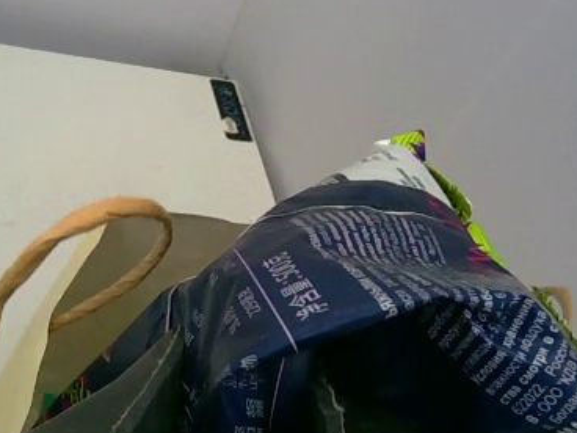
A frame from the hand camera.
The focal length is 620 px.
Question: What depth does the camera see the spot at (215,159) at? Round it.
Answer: Approximately 0.72 metres.

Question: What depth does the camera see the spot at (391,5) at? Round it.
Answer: Approximately 0.55 metres.

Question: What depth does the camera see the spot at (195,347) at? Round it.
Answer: Approximately 0.12 metres.

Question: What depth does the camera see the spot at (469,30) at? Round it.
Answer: Approximately 0.47 metres.

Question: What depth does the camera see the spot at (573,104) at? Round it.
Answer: Approximately 0.39 metres.

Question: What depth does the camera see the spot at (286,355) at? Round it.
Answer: Approximately 0.10 metres.

